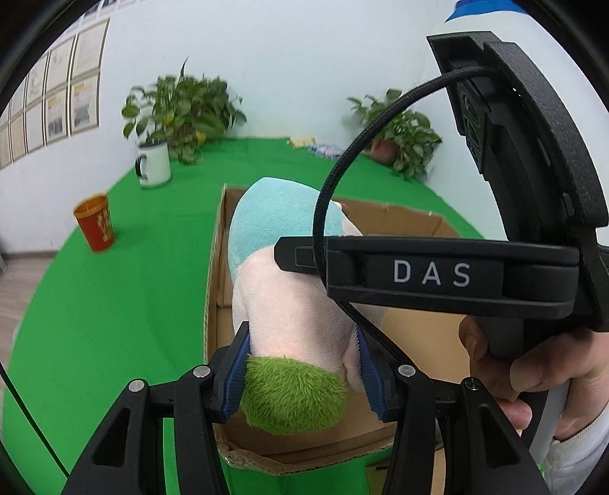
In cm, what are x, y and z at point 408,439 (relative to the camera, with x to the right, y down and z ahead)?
(2.7, 4.6, 4.4)

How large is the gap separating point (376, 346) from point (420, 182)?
44.08 inches

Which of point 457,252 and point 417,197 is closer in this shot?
point 457,252

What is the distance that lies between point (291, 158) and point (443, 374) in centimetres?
79.5

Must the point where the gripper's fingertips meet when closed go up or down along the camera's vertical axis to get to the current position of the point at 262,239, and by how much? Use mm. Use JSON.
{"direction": "up", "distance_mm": 49}

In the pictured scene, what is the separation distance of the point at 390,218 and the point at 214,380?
0.434 m

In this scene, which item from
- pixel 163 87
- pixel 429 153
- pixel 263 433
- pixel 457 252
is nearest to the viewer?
pixel 457 252

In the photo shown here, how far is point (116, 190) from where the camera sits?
0.465m

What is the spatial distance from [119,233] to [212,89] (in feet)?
2.489

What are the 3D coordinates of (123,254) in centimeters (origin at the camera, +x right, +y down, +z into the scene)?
(-30.9, -1.5, 31.2)

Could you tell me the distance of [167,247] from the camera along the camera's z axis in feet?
1.138

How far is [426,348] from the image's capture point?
0.269 metres

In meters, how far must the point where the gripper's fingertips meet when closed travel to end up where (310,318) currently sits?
0.023

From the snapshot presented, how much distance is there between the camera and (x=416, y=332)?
28.8 centimetres

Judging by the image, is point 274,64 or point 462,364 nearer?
point 462,364

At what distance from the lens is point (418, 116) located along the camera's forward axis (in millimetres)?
878

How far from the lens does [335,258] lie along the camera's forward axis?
0.231ft

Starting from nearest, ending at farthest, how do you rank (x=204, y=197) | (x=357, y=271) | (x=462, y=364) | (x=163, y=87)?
(x=357, y=271) < (x=462, y=364) < (x=204, y=197) < (x=163, y=87)

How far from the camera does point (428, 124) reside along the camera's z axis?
87.6 centimetres

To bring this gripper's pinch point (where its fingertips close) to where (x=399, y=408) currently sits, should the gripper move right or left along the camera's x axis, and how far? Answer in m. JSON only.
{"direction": "right", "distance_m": 0.031}

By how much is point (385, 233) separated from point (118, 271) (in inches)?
19.51

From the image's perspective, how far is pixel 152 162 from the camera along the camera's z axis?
0.466 metres

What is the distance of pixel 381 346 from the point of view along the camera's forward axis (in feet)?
0.298

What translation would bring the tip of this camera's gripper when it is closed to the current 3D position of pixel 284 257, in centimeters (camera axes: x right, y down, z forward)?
(-0.9, -3.7, -2.3)

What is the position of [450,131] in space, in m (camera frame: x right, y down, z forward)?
(0.702, -0.632, 0.830)

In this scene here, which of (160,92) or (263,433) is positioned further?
(160,92)

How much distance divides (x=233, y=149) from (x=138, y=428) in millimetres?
920
